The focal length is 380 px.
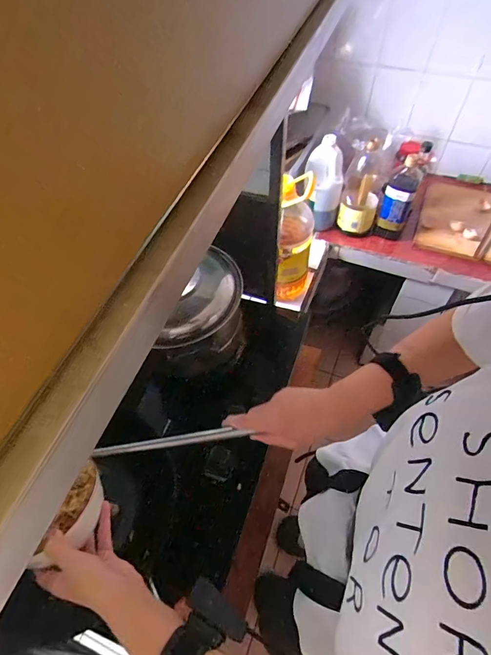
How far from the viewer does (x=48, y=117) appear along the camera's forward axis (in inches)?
28.55

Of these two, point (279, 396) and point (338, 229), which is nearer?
point (279, 396)

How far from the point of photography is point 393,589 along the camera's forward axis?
0.862 feet

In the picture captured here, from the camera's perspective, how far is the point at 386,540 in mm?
294

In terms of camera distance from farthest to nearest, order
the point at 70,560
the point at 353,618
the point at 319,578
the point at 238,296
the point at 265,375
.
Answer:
the point at 265,375 → the point at 238,296 → the point at 319,578 → the point at 70,560 → the point at 353,618

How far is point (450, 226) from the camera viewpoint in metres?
1.125

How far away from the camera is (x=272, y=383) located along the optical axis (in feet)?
3.123

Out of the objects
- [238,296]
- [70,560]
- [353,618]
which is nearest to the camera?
[353,618]

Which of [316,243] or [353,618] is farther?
[316,243]

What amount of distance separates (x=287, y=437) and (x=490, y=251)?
98.3 centimetres

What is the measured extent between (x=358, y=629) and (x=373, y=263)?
3.362 ft

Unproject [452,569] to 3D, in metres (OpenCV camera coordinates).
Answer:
(0.125, 0.146, 0.229)

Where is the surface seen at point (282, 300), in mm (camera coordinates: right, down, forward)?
(104, -74, 1056)

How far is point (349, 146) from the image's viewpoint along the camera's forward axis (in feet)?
3.803

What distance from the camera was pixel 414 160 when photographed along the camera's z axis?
0.972m

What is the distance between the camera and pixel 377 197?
1.106 meters

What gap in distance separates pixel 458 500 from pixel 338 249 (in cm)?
99.5

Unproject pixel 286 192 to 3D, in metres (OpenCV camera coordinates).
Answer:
(0.091, -0.300, 0.842)

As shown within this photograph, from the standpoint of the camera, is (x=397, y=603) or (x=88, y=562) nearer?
(x=397, y=603)

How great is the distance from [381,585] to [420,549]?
46mm

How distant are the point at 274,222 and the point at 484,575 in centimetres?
70.9

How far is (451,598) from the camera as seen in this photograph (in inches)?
8.76

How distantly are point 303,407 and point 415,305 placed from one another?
89.6 centimetres
